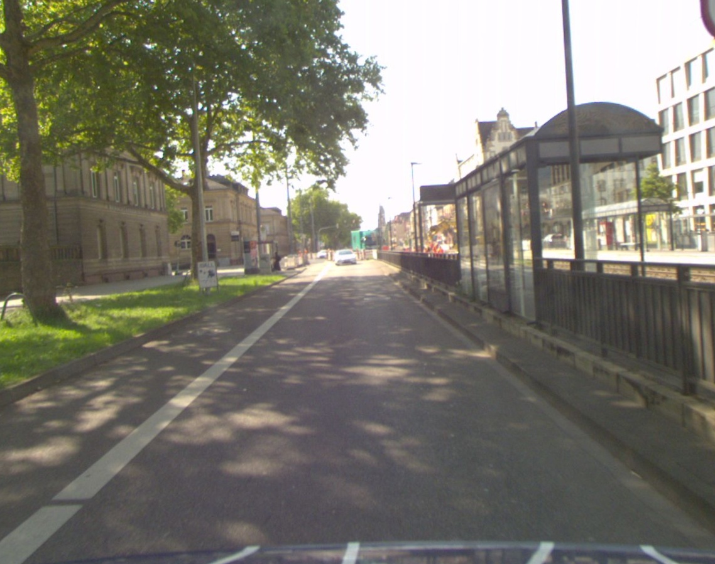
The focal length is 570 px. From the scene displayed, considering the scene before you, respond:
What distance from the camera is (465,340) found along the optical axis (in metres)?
9.27

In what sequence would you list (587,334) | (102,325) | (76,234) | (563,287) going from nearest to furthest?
(587,334), (563,287), (102,325), (76,234)

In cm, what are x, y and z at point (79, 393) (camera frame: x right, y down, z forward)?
(-342, 136, 707)

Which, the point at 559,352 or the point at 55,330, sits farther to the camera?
the point at 55,330

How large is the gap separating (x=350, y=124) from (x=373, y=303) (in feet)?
28.9

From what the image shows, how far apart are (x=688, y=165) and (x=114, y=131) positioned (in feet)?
190

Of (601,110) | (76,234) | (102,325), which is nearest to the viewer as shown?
(601,110)

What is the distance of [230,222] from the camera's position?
75.7 metres

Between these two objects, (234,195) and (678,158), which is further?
(234,195)

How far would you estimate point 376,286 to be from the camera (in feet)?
77.5

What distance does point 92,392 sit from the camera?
7.09 meters

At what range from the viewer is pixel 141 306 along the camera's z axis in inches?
689

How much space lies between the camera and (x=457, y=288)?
1337 centimetres

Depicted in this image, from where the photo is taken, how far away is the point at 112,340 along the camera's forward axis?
1014cm

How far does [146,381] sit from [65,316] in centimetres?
686

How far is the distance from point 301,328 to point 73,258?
2542 cm

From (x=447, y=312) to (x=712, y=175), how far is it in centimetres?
5596

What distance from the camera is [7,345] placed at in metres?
10.6

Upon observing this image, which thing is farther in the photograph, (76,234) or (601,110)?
(76,234)

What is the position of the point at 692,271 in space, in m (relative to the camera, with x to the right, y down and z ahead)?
(12.22, -0.42, 21.00)

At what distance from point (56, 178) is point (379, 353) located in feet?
101

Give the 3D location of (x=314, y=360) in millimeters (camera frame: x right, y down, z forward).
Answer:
(-643, 1152, 8514)

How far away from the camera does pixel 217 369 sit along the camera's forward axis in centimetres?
816
